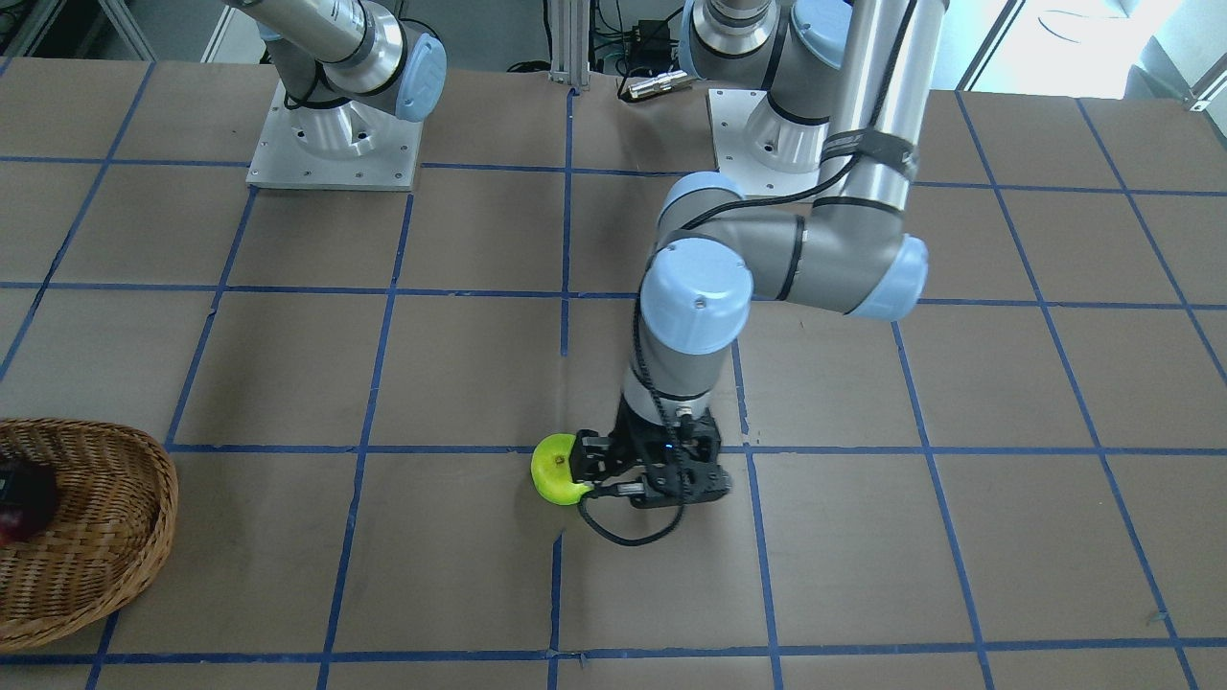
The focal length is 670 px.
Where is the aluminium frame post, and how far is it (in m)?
(569, 19), 1.088 m
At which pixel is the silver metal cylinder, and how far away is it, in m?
(661, 82), 1.178 m
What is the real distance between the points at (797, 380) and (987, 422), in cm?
26.0
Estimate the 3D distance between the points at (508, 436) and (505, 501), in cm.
8.5
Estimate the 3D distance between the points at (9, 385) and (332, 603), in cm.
53.3
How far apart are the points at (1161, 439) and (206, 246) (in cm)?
137.2
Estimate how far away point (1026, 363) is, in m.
0.948
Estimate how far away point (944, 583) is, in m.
0.794
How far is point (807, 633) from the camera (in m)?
0.759
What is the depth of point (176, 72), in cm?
115.6
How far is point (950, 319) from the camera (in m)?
0.985
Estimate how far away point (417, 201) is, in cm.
104.4
